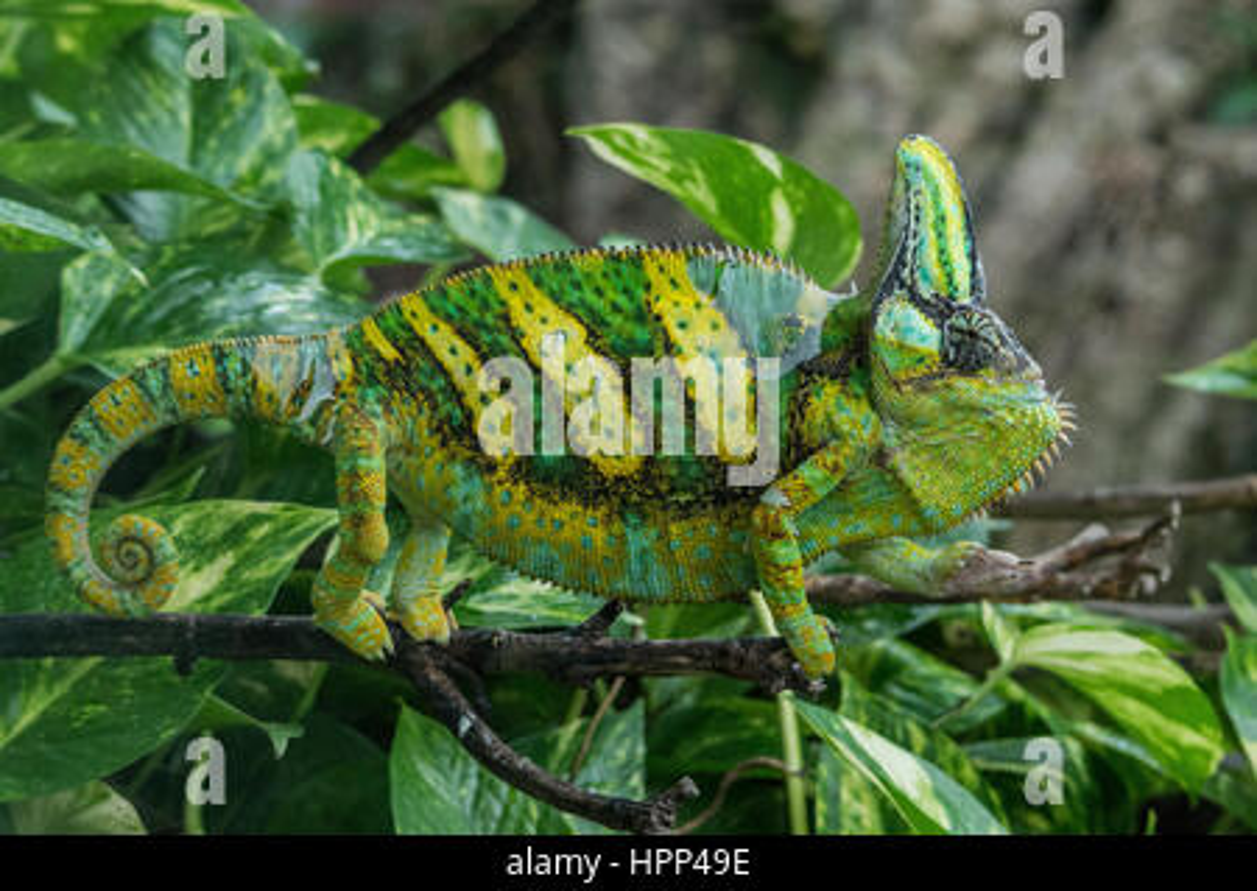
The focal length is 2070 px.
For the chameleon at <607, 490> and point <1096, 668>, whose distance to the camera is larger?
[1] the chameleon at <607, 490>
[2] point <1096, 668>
2
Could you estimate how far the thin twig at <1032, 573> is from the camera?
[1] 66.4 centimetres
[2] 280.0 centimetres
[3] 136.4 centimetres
1
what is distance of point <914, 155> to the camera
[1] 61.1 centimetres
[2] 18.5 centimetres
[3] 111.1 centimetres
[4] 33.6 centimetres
1
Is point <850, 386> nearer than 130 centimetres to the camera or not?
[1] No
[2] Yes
2
